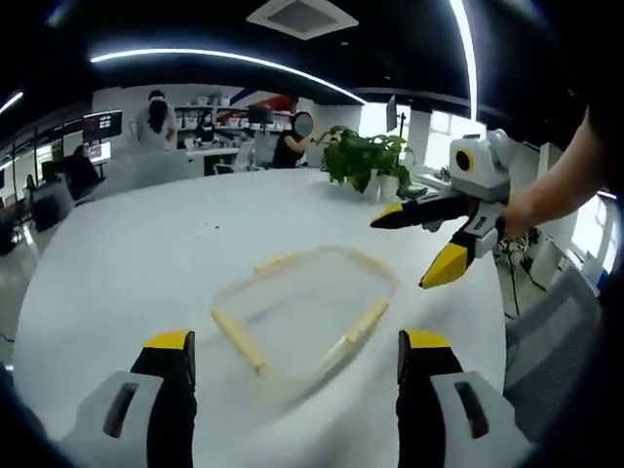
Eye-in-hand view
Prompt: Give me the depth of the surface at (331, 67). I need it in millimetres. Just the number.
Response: 3419

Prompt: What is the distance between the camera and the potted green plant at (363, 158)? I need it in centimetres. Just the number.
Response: 66.6

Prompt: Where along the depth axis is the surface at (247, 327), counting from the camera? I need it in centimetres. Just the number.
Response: 21.1

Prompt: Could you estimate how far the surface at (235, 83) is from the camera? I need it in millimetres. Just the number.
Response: 4343

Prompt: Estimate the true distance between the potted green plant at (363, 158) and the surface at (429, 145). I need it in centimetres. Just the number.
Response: 550.9

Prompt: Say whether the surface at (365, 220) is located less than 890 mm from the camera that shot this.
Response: yes

